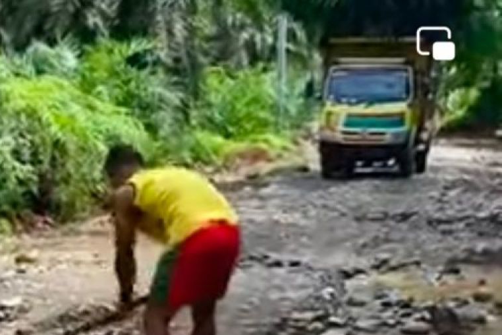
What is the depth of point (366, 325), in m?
9.91
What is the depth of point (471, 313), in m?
10.10
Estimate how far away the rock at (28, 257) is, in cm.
1450.0
